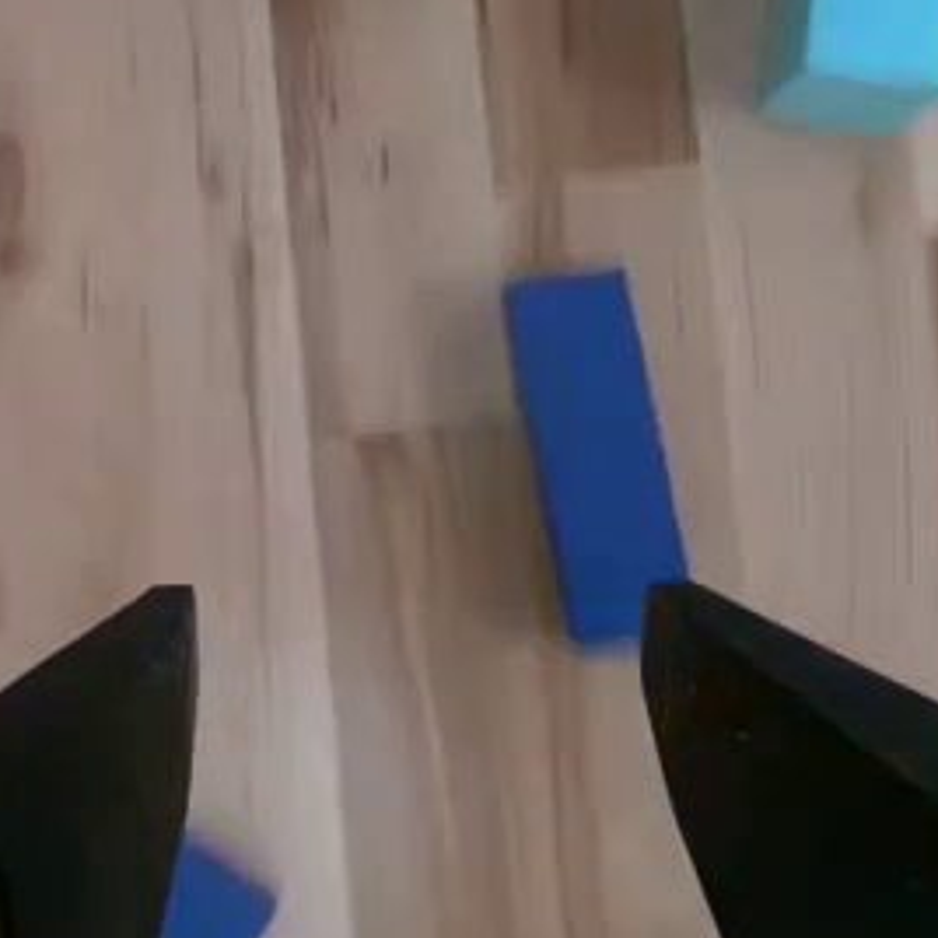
<question>Cutting a strip off one side of this photo to lose the blue block at (572,330) but keep the blue-purple block at (222,904), which side should I cut, right or left?</question>
<answer>right</answer>
<question>Suppose the blue block at (572,330) and the blue-purple block at (222,904) swapped positions. From the camera's view, which side of the blue-purple block at (222,904) would the blue block at (572,330) sit on, right or left?</question>
<answer>left</answer>
